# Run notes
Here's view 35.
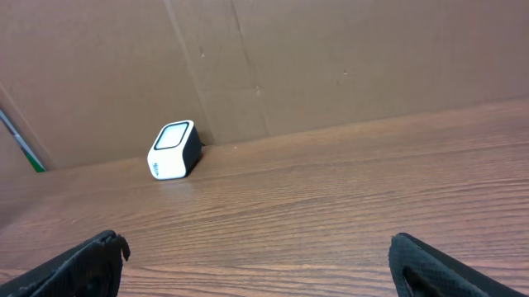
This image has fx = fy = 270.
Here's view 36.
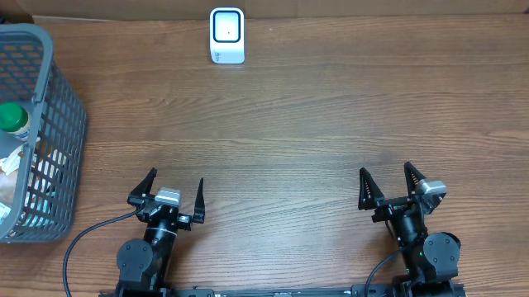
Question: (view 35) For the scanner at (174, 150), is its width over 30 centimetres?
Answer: no

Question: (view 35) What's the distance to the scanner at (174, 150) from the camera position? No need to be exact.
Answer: 57 centimetres

